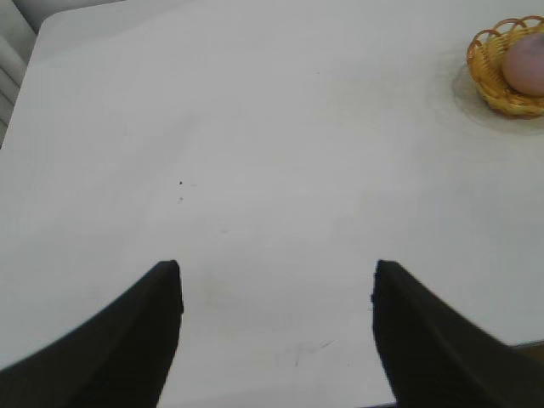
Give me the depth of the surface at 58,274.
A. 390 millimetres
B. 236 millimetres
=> A
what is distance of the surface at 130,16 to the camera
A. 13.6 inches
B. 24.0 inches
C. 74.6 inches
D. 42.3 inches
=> B
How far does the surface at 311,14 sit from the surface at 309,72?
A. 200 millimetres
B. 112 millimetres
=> B
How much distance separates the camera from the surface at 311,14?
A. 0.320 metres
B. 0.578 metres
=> B
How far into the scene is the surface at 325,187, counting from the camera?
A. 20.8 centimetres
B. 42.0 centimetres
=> B
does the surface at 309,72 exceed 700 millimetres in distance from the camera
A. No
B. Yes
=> A
